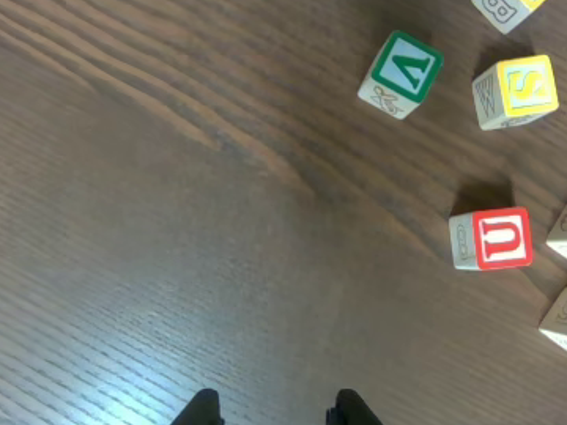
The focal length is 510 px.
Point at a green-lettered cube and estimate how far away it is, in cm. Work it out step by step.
Position in the image: (405, 66)
Edges: (382, 111), (419, 43)
Size in pixels = √((419 − 382)² + (111 − 43)²) = 77 px
Physical size ≈ 3.9 cm
Distance from the camera = focal length × physical size / size in pixels = 510 × 3.9 / 77 = 25.8 cm
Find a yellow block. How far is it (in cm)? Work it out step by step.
Position in the image: (525, 74)
Edges: (523, 58), (532, 114)
Size in pixels = √((532 − 523)² + (114 − 58)²) = 57 px
Physical size ≈ 3.0 cm
Distance from the camera = focal length × physical size / size in pixels = 510 × 3.0 / 57 = 26.8 cm
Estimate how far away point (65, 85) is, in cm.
28.4
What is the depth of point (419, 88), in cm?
26.2
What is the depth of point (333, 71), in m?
0.29
